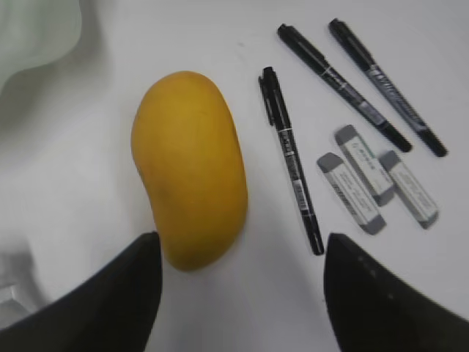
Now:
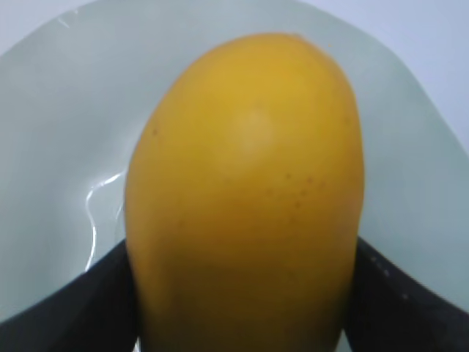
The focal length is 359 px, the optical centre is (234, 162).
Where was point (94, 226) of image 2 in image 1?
out of view
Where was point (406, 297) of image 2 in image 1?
on the gripper
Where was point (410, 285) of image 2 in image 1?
on the gripper
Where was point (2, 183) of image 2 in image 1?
out of view
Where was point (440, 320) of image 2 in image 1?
on the gripper
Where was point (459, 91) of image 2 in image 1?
out of view
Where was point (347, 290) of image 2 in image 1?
on the gripper
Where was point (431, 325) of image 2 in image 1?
on the gripper
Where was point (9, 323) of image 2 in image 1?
on the gripper
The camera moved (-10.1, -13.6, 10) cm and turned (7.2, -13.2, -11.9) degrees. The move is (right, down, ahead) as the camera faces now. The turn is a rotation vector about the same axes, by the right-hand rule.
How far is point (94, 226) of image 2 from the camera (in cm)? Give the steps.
Match in image 1: out of view, so can't triangulate
Depth: about 17.1 cm
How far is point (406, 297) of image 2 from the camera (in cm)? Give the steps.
Match in image 1: it moves with the camera, so can't triangulate
Depth: about 8.0 cm
